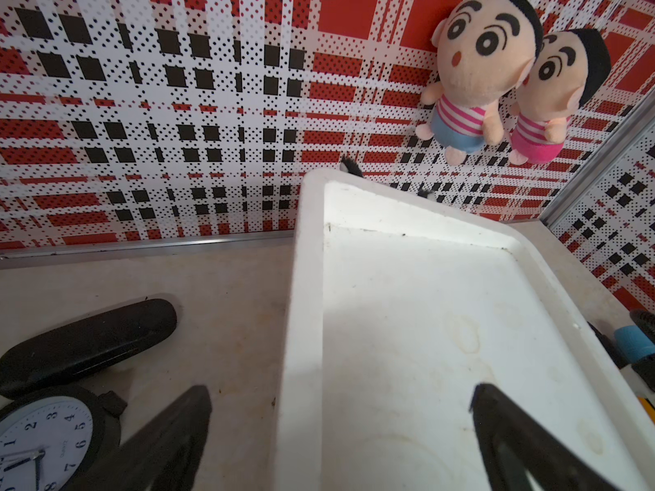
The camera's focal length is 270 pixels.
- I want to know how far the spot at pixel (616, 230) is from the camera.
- I'd say 23.5 inches.
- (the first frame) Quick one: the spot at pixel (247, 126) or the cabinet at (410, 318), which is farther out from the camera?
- Farther: the spot at pixel (247, 126)
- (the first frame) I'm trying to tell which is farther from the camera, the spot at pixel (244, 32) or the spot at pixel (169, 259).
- It's the spot at pixel (169, 259).
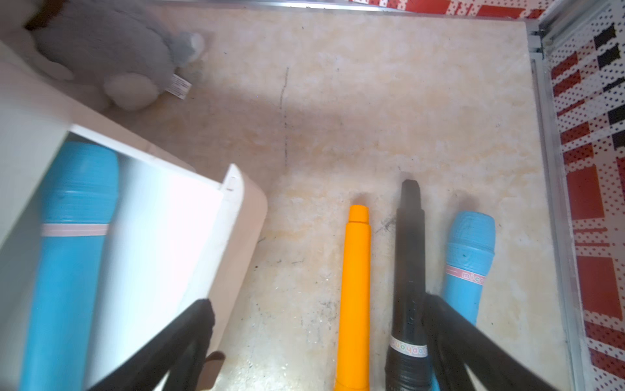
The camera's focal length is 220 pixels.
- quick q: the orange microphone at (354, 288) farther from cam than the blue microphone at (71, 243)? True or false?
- true
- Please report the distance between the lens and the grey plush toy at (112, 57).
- It's 10.2 inches away.
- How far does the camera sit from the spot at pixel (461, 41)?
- Around 13.4 inches.
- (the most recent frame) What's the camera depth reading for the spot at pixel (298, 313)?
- 10.4 inches, roughly.
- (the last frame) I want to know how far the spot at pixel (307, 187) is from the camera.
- About 11.7 inches.
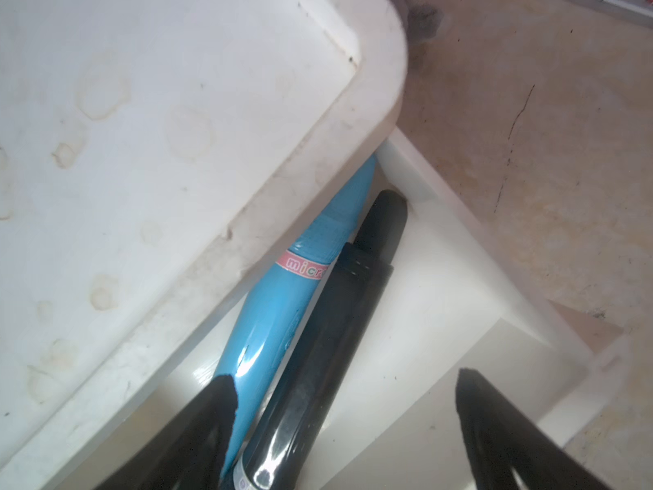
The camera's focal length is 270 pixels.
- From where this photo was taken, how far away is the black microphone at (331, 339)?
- Looks like 6.0 inches.
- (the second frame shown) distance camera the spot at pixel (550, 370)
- That's 9.6 inches.
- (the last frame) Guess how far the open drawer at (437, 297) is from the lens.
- That's 6.6 inches.
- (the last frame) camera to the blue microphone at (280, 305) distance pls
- It's roughly 5.7 inches from the lens.
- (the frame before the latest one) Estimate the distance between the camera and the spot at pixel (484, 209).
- Depth: 11.2 inches.
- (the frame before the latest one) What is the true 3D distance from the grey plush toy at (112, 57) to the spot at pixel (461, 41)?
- Roughly 18.9 inches.
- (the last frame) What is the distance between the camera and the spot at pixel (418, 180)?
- About 4.3 inches from the camera.
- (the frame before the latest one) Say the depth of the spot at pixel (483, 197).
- Roughly 11.3 inches.
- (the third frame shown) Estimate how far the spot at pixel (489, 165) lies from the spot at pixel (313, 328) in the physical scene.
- I'd say 11.4 inches.
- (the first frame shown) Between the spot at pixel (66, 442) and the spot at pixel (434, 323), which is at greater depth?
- It's the spot at pixel (66, 442).
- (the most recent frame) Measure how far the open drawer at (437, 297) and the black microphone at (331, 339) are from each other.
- About 2.8 inches apart.
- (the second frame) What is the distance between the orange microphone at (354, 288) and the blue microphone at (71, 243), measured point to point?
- roughly 9.9 inches
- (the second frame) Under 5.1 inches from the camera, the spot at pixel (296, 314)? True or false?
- false
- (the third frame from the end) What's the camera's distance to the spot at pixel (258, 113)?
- 14.9 inches, roughly.
